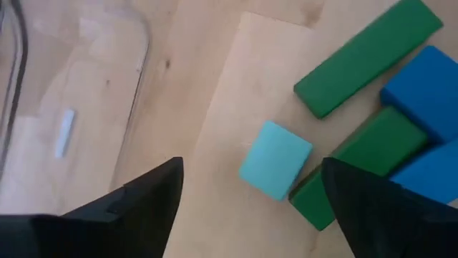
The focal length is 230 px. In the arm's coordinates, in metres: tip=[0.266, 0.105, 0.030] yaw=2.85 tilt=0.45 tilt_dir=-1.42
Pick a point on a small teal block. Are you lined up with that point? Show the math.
Small teal block: at (275, 159)
Where the gripper would land: (256, 167)
Error right in the picture ≈ 0.010 m
Error up in the picture ≈ 0.004 m
Picture right, in the arm's axes = (cos(yaw), sin(yaw)) = (cos(2.85), sin(2.85)) = (-0.958, 0.287)
Picture up, in the arm's axes = (-sin(yaw), cos(yaw)) = (-0.287, -0.958)
Move = error right × picture right + error up × picture up = 0.010 × (-0.958, 0.287) + 0.004 × (-0.287, -0.958) = (-0.011, -0.001) m
Target = tip + move = (0.266, 0.105) + (-0.011, -0.001) = (0.255, 0.104) m
Distance to move = √((-0.011)² + (-0.001)²) = 0.011 m
Lined up (within 0.02 m)? 0.011 < 0.02, so yes
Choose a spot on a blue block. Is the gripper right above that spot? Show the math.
Blue block: at (429, 86)
Where the gripper would land: (256, 167)
Error right in the picture ≈ 0.085 m
Error up in the picture ≈ 0.040 m
Picture right, in the arm's axes = (cos(yaw), sin(yaw)) = (cos(2.85), sin(2.85)) = (-0.958, 0.287)
Picture up, in the arm's axes = (-sin(yaw), cos(yaw)) = (-0.287, -0.958)
Move = error right × picture right + error up × picture up = 0.085 × (-0.958, 0.287) + 0.040 × (-0.287, -0.958) = (-0.093, -0.014) m
Target = tip + move = (0.266, 0.105) + (-0.093, -0.014) = (0.173, 0.091) m
Distance to move = √((-0.093)² + (-0.014)²) = 0.094 m
Lined up (within 0.02 m)? 0.094 ≥ 0.02, so no
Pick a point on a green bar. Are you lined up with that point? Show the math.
Green bar: at (368, 57)
Where the gripper would land: (256, 167)
Error right in the picture ≈ 0.060 m
Error up in the picture ≈ 0.059 m
Picture right, in the arm's axes = (cos(yaw), sin(yaw)) = (cos(2.85), sin(2.85)) = (-0.958, 0.287)
Picture up, in the arm's axes = (-sin(yaw), cos(yaw)) = (-0.287, -0.958)
Move = error right × picture right + error up × picture up = 0.060 × (-0.958, 0.287) + 0.059 × (-0.287, -0.958) = (-0.074, -0.039) m
Target = tip + move = (0.266, 0.105) + (-0.074, -0.039) = (0.192, 0.066) m
Distance to move = √((-0.074)² + (-0.039)²) = 0.084 m
Lined up (within 0.02 m)? 0.084 ≥ 0.02, so no
